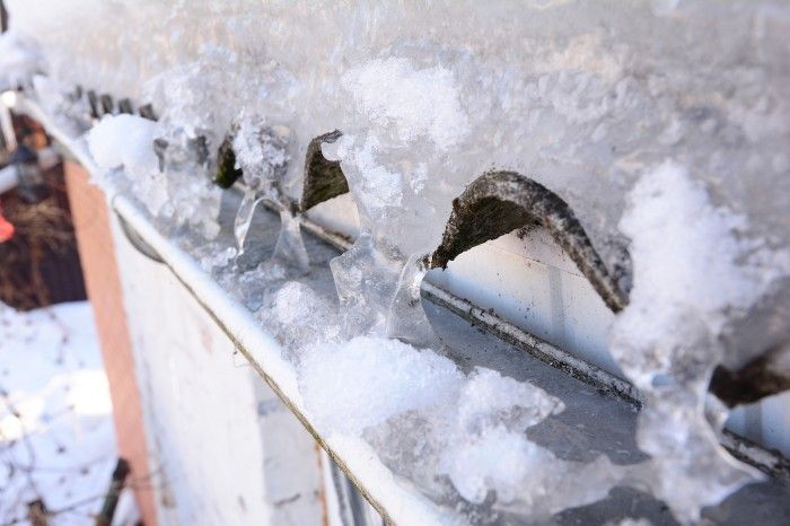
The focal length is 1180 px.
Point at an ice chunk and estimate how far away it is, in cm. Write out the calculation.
Position in the image: (374, 382)
Endpoints: (300, 387), (463, 375)
Size in the image = √((463 - 300)² + (387 - 375)²) = 163 px
Physical size ≈ 7.5 cm
Distance from the camera = focal length · physical size / size in the image = 1180 · 7.5 / 163 = 54.3 cm
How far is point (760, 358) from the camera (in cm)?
40.7
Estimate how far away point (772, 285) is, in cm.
40.1
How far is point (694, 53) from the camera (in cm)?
42.6
